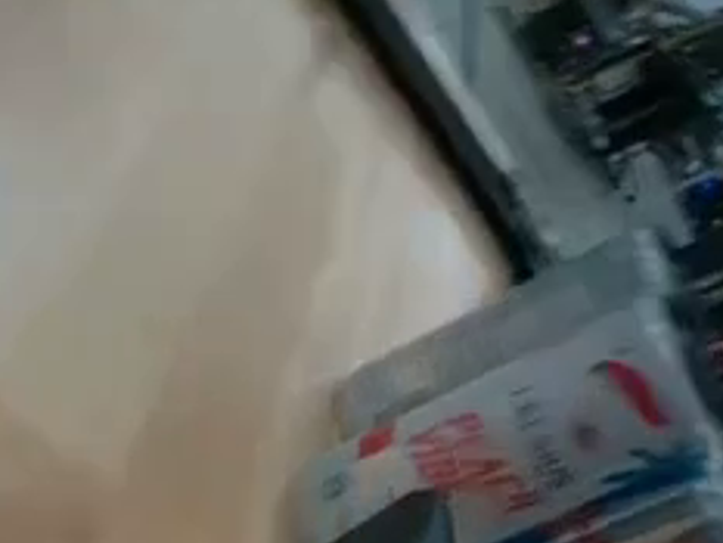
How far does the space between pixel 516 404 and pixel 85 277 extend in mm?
143

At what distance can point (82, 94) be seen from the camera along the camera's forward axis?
0.401 meters

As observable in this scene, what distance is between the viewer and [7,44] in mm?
378

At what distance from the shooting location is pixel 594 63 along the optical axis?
4.842 metres

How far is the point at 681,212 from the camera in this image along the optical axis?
483.5cm

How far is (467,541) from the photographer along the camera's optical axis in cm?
35.9

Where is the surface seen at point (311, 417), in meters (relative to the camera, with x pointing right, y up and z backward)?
(-0.019, -0.060, -0.428)

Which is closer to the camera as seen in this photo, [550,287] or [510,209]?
[550,287]

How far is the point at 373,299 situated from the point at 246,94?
0.117 m

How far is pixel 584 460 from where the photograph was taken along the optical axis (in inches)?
12.99

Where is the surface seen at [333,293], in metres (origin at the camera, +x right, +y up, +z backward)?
(-0.011, -0.011, -0.504)

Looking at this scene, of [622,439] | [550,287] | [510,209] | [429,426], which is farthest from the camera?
[510,209]

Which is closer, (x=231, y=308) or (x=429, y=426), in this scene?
(x=429, y=426)

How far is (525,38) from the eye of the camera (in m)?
4.869

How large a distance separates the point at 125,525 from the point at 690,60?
486.0 cm

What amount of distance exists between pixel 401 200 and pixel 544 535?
1.021ft

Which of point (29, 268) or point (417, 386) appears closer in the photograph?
point (29, 268)

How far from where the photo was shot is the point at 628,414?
318 mm

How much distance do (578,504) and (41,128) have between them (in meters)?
0.219

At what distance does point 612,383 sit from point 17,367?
174 millimetres

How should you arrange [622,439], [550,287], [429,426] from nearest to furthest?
[622,439]
[429,426]
[550,287]

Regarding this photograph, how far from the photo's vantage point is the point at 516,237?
825 millimetres

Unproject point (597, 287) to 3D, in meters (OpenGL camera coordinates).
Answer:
(0.092, -0.006, -0.392)
